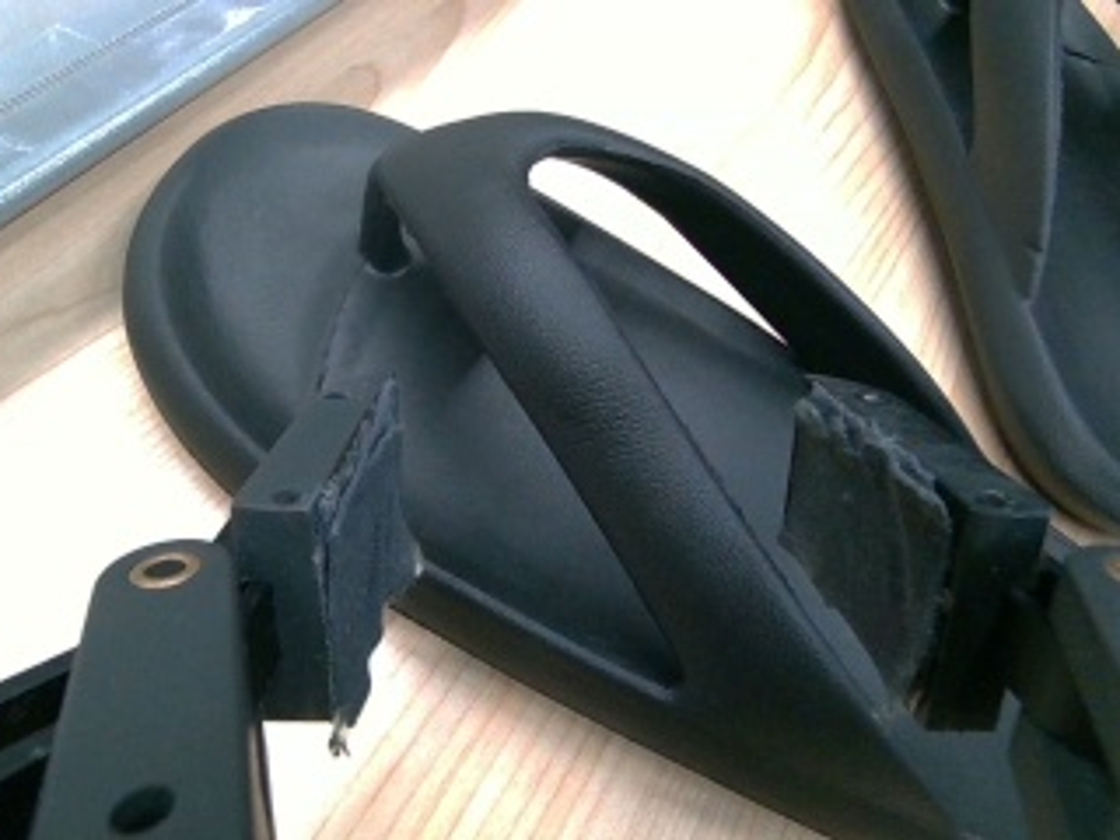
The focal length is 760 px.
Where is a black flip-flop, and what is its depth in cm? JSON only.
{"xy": [355, 253], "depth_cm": 19.3}
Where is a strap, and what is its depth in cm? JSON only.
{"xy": [446, 187], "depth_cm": 15.5}
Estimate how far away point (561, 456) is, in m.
0.147
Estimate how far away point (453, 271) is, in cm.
15.0
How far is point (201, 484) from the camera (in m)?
0.172
